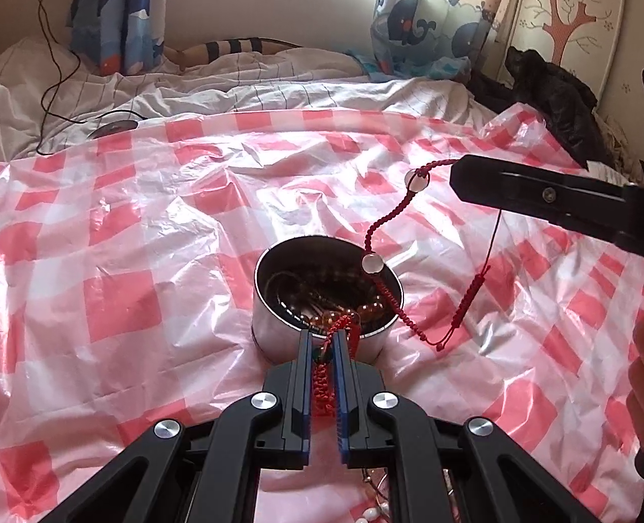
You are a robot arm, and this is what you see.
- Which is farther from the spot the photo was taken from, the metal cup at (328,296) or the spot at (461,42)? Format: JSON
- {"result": "spot at (461,42)"}
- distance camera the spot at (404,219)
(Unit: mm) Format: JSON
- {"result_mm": 343}
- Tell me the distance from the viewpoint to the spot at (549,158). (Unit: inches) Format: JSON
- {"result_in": 25.0}
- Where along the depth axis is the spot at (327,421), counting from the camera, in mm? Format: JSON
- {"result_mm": 168}
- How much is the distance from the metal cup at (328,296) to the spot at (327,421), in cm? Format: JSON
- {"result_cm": 9.6}
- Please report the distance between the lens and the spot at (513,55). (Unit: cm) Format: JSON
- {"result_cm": 78.8}
